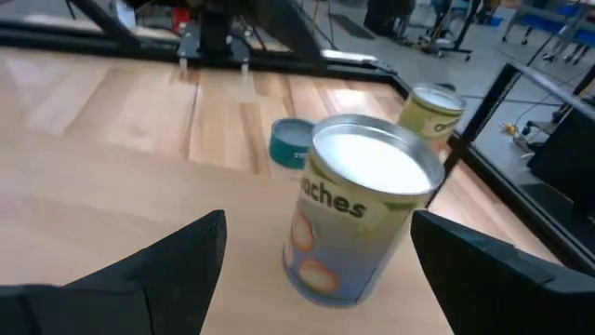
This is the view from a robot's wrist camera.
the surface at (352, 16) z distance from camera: 186.3 in.
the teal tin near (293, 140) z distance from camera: 14.2 in.
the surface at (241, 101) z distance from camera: 18.3 in.
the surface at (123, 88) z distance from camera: 17.1 in.
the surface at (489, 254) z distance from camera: 2.8 in.
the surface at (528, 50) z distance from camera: 190.2 in.
